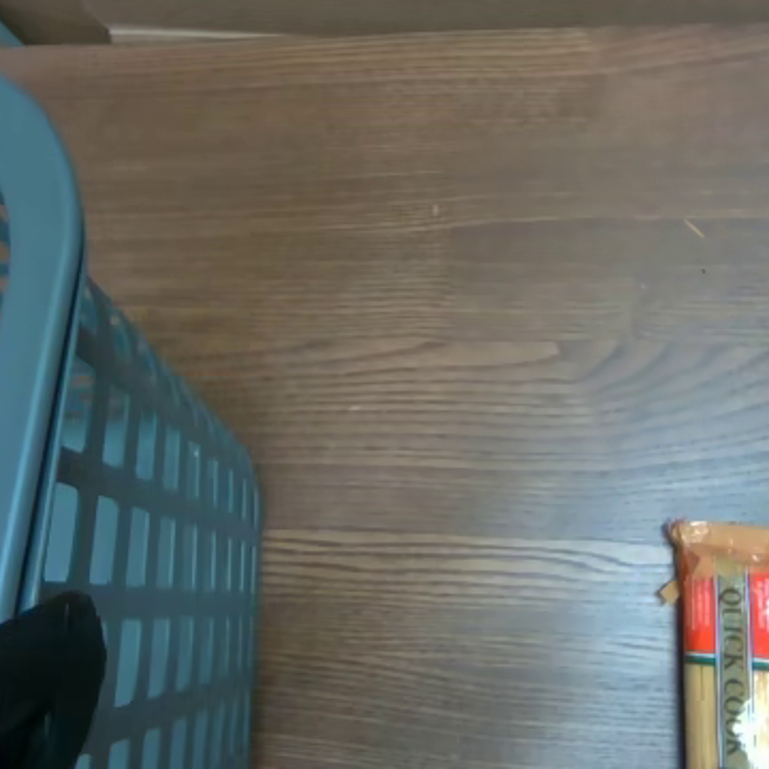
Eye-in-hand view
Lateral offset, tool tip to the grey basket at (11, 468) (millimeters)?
Should be 96 mm left.

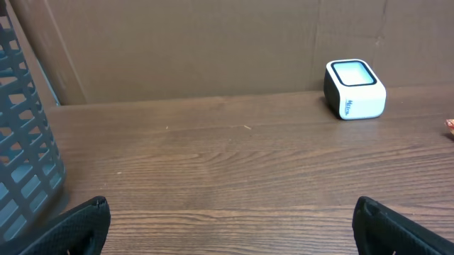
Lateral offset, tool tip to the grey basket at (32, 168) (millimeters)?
Should be 228 mm left.

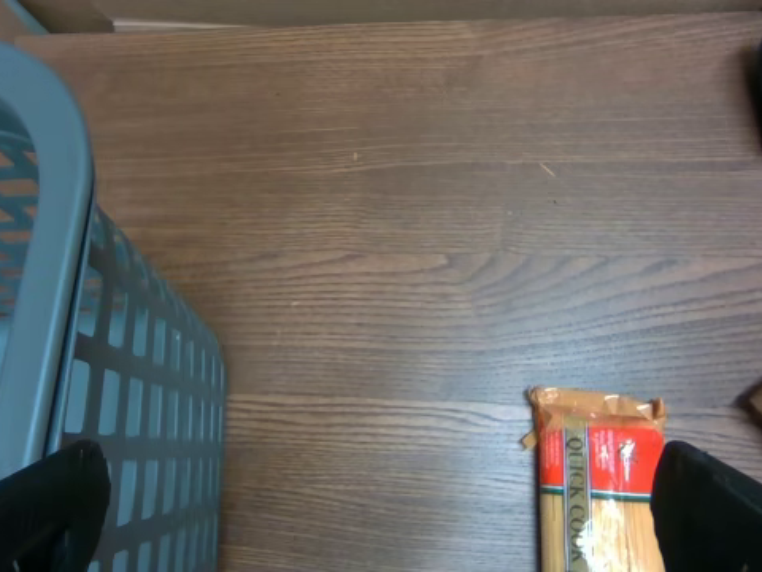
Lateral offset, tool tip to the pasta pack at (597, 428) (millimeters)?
Should be 157 mm right.

